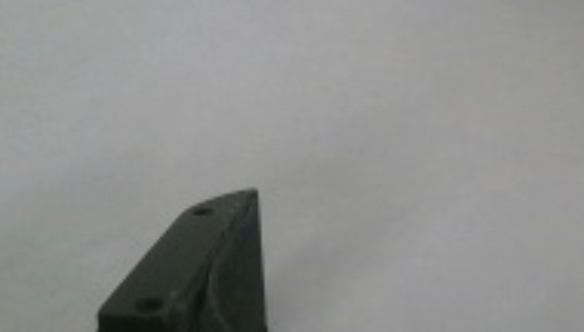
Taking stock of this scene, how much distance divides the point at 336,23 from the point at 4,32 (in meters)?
0.073

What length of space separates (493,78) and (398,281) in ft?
0.216

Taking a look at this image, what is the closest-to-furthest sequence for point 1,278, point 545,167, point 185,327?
point 185,327, point 1,278, point 545,167

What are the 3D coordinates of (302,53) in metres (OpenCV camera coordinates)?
(0.003, -0.026, 0.164)

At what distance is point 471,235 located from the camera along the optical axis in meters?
0.158

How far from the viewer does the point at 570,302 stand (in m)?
0.158

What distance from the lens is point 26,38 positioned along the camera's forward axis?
146 millimetres

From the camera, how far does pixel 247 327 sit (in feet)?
0.309

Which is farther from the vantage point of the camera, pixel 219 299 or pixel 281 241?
pixel 281 241

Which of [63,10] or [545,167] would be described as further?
[545,167]

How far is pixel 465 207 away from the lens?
160 millimetres

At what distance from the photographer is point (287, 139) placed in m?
0.154

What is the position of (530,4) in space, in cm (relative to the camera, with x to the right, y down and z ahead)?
(7.0, -4.7, 19.3)

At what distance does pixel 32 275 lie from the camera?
129 millimetres

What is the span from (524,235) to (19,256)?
0.113 m

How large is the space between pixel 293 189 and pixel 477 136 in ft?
0.174

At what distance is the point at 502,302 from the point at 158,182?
83mm

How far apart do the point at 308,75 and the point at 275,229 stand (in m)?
0.040

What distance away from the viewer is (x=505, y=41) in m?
0.185

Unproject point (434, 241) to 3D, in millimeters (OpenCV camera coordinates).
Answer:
(34, 18, 154)

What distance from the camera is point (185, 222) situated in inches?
3.64

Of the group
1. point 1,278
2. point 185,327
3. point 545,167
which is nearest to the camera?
point 185,327
